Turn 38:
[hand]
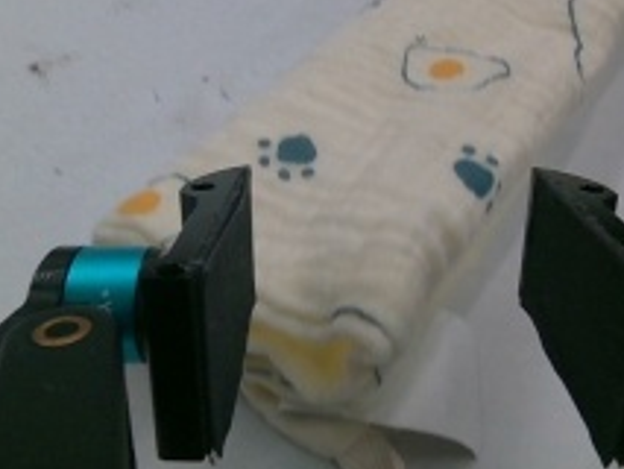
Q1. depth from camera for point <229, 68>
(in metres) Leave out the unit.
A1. 0.206

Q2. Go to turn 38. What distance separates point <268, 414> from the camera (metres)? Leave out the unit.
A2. 0.141

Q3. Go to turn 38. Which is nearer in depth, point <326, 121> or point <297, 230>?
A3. point <297, 230>

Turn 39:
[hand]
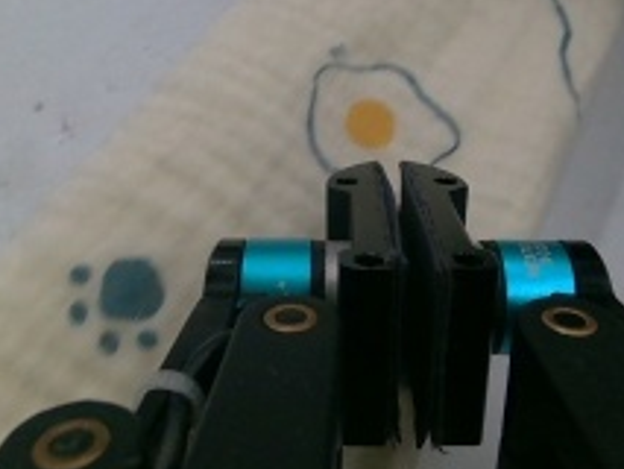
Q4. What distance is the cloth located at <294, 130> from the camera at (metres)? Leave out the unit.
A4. 0.113

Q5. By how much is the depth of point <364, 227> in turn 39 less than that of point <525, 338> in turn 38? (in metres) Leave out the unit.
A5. 0.077

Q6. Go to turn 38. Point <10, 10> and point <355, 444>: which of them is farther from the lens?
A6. point <10, 10>

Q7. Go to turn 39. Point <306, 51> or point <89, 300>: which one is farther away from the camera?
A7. point <306, 51>

